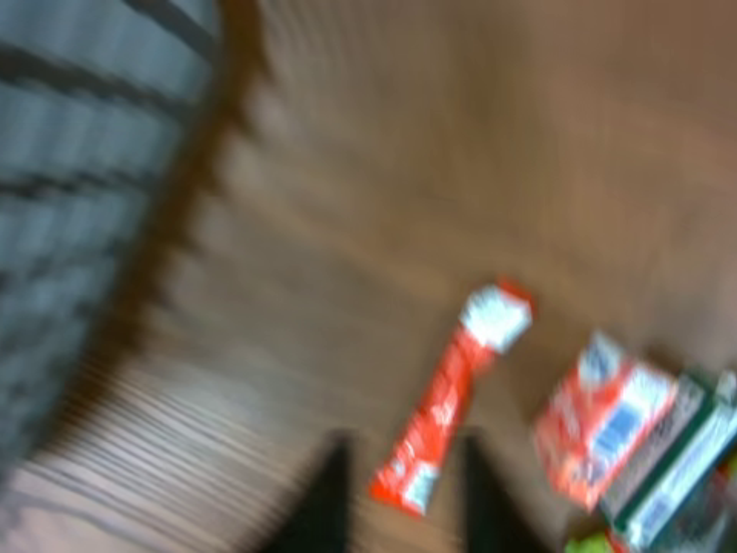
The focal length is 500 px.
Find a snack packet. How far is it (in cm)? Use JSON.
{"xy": [614, 397], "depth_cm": 23.2}
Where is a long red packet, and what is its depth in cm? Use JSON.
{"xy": [495, 317], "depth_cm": 27.0}
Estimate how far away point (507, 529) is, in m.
0.06
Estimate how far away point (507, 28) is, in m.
0.25
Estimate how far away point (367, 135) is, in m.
0.26
